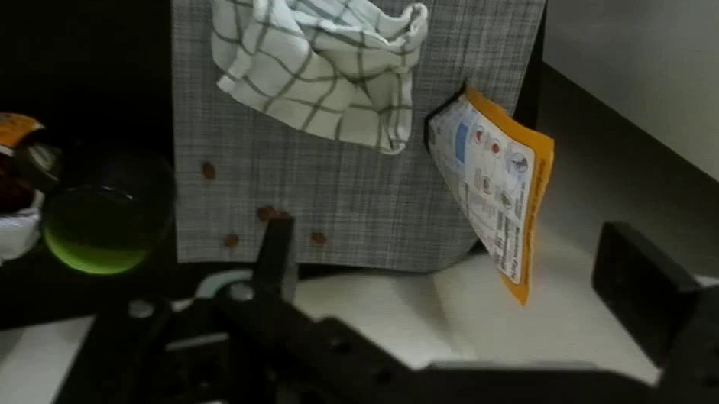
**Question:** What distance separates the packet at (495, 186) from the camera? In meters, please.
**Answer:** About 0.444 metres

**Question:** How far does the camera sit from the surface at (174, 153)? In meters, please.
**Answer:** About 0.531 metres

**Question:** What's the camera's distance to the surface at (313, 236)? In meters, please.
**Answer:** About 0.611 metres

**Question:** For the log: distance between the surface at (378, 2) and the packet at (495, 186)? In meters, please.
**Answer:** About 0.192 metres

